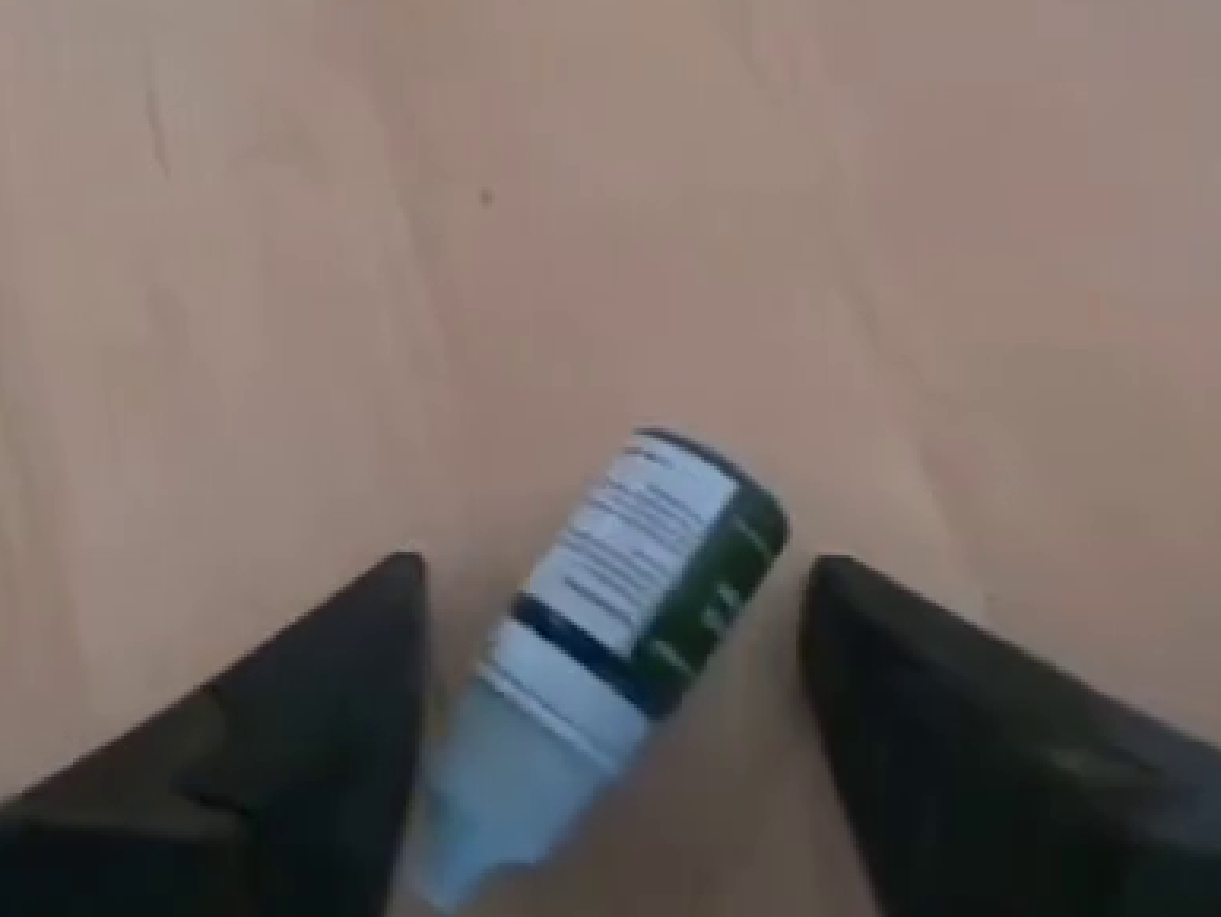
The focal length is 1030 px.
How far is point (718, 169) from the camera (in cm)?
11.9
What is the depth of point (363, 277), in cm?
11.7
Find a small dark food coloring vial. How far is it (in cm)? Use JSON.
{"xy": [645, 579], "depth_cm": 9.2}
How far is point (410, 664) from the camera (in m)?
0.092
